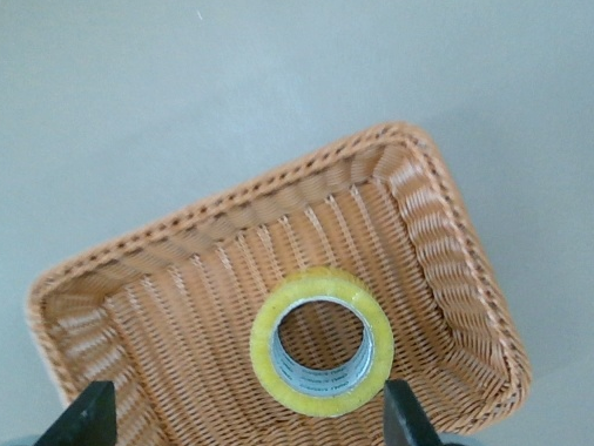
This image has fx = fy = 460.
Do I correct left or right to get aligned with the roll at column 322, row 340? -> Right.
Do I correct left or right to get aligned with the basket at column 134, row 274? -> Left.
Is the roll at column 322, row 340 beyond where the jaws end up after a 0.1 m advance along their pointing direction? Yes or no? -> Yes.
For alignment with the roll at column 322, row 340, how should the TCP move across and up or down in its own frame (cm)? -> Right: 4.8 cm; down: 6.8 cm.
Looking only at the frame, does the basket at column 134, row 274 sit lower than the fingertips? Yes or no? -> No.
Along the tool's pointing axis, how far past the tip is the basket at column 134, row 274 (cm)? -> ~22.9 cm.
